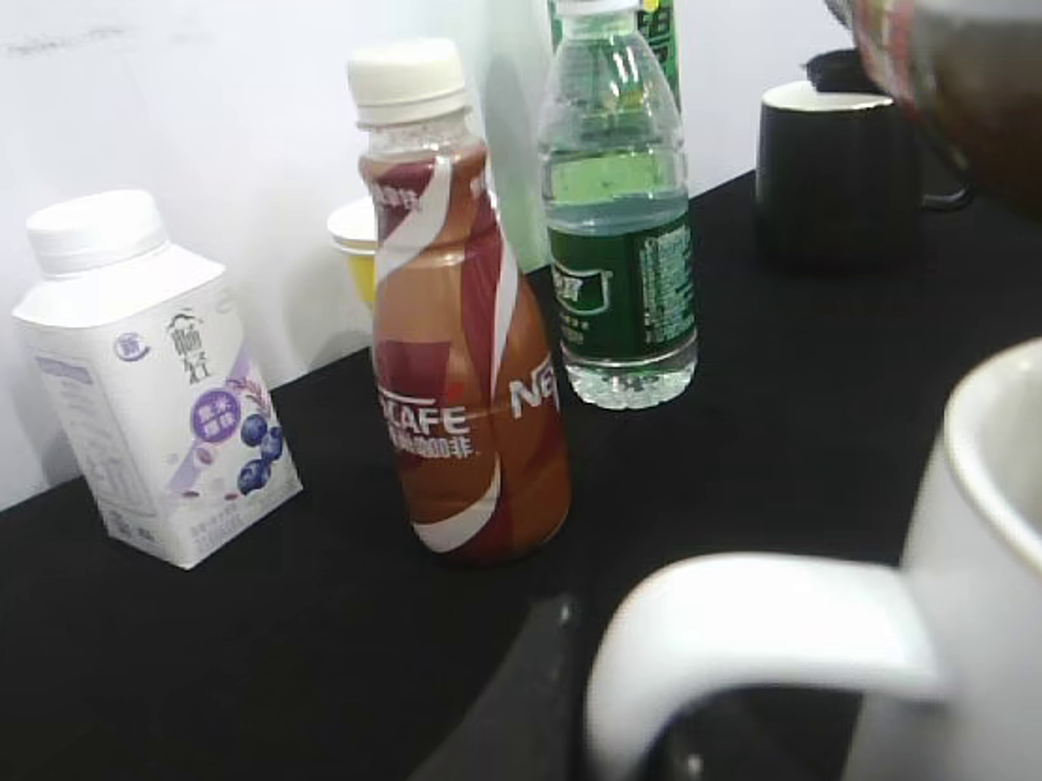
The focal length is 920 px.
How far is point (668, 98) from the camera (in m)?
0.358
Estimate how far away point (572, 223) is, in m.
0.360
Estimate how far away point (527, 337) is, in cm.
28.3
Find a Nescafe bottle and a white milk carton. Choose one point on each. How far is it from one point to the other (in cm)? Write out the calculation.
Nescafe bottle: at (459, 356), depth ≈ 27.3 cm
White milk carton: at (153, 403), depth ≈ 30.7 cm
Offset in the image plane ≈ 10.6 cm
Depth offset = 30.7 − 27.3 = 3.4 cm
Straight-line distance = √(offset in the image plane² + depth offset²) = √(10.6² + 3.4²) = 11.1 cm
